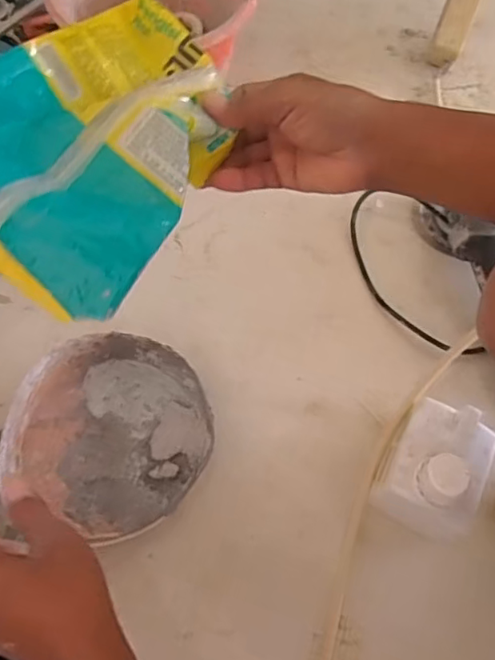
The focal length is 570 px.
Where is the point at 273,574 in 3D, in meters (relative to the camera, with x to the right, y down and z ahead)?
(0.025, 0.225, 0.566)

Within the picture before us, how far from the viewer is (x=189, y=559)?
0.560 m

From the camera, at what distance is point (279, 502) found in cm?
58.2

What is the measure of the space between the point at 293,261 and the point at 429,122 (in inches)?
14.01

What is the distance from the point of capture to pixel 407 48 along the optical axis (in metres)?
0.864

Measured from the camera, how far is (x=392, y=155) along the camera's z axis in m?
0.347

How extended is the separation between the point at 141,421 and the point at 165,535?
10.8cm

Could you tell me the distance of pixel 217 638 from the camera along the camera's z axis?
540mm

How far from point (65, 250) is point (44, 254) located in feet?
0.040

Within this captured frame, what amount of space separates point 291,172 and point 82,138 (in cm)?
14.6

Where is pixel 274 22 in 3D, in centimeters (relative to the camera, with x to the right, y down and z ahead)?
(4.4, -49.5, 85.8)

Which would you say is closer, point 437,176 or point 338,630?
point 437,176

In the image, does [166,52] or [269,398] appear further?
[269,398]

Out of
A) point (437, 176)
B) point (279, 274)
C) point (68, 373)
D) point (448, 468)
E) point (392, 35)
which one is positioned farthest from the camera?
point (392, 35)

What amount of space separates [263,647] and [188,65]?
492 millimetres

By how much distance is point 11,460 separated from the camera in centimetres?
54.6

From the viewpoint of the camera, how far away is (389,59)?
0.852m

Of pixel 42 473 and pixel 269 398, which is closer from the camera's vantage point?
pixel 42 473

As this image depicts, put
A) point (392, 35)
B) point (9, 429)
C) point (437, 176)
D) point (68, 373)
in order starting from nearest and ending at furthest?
point (437, 176) < point (9, 429) < point (68, 373) < point (392, 35)

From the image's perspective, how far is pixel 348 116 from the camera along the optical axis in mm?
341

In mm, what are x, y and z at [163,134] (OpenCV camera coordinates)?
(-51, -120, 337)

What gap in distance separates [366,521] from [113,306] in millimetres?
363

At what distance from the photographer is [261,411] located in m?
0.611
